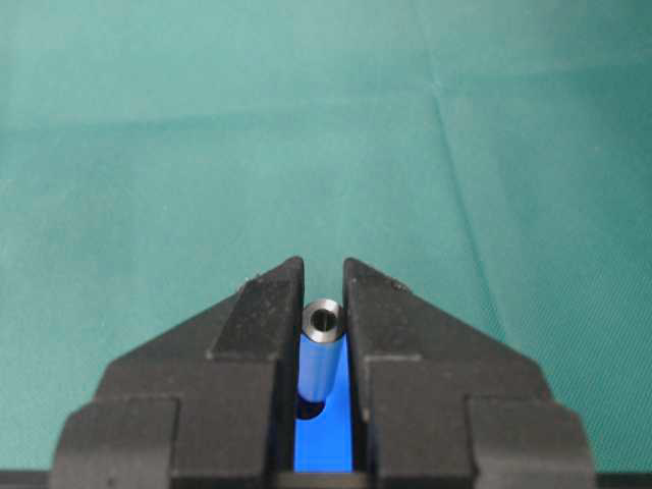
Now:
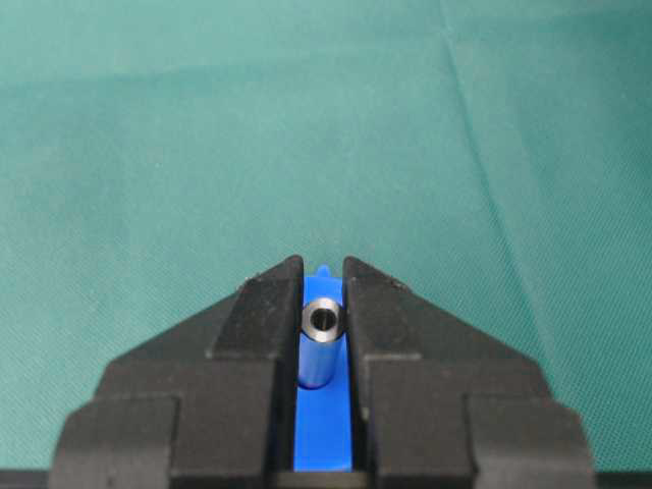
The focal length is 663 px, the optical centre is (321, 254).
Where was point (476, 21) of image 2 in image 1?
[462, 76]
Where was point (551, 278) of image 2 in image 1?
[527, 317]
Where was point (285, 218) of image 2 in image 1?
[283, 258]
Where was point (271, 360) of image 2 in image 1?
on the gripper
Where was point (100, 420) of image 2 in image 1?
on the gripper
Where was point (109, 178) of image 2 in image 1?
[120, 218]
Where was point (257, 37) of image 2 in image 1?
[259, 87]
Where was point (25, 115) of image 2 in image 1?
[43, 158]
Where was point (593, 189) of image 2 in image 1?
[567, 235]
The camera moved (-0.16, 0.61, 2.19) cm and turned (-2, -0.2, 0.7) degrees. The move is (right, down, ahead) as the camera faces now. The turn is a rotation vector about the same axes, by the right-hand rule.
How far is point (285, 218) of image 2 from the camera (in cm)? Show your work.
Match in image 1: (283, 258)
Lens distortion: small
Corrected for the turn = (283, 258) rotated by (2, 0.2, -0.7) degrees = (285, 235)
Disparity in y = 235 - 218 = 17 px
Pixels from centre = 235 - 254 = -19 px
Depth = (focal length · move down - pixels from centre · move ahead) / disparity = (663 · 0.61 - (-19) · 2.19) / 17 = (404.43 - (-41.61)) / 17 = 446.04 / 17 = 26.2 cm
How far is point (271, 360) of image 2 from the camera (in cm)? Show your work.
Match in image 1: it moves with the camera, so can't triangulate
Depth ≈ 10.0 cm
